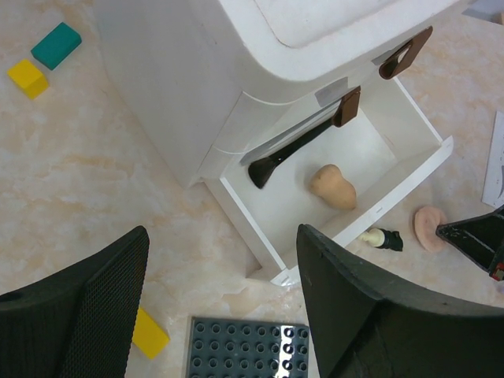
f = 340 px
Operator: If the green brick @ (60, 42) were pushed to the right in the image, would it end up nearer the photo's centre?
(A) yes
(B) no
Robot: A
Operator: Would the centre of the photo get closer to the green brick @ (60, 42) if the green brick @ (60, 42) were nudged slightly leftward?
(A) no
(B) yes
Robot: A
